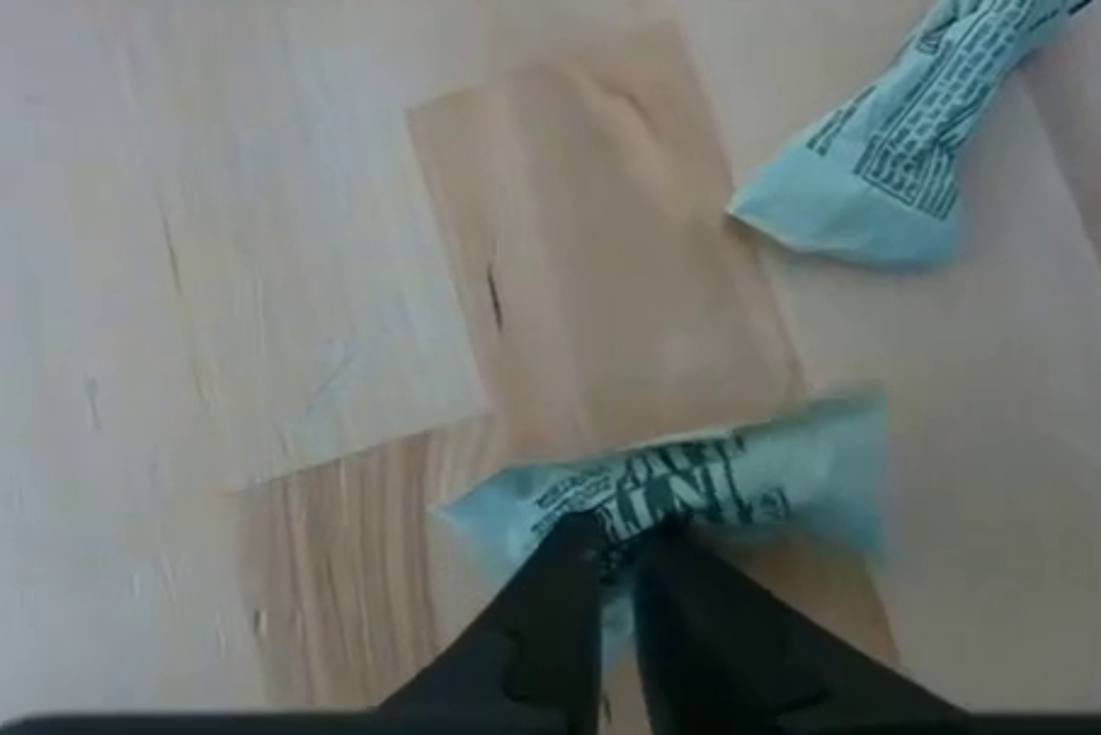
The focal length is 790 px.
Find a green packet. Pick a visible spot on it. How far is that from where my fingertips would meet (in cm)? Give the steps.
Where the fingertips would meet: pixel (618, 550), depth ≈ 11.0 cm
Green packet: pixel (777, 476), depth ≈ 9.8 cm
Ahead = object depth - fingertip depth = 9.8 - 11.0 = -1.2 cm
Right of the fingertips ≈ 1.9 cm
Down from the fingertips ≈ -1.1 cm
Distance = √(ahead² + right² + down²) = √((-1.2)² + 1.9² + (-1.1)²) = 2.5 cm
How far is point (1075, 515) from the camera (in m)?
0.105
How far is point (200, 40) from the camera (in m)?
0.123
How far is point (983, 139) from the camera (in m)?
0.110
